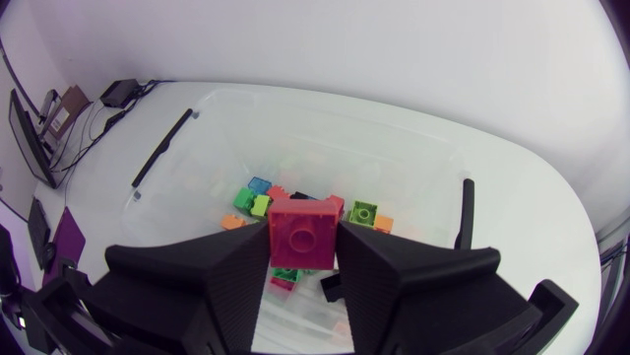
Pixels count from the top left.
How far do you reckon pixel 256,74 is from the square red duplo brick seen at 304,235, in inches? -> 20.3
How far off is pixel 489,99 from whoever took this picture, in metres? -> 0.332
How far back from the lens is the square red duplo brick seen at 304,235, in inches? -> 3.8
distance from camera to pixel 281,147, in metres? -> 0.261
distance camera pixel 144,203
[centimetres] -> 18.0
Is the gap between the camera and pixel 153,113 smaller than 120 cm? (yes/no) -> Yes.
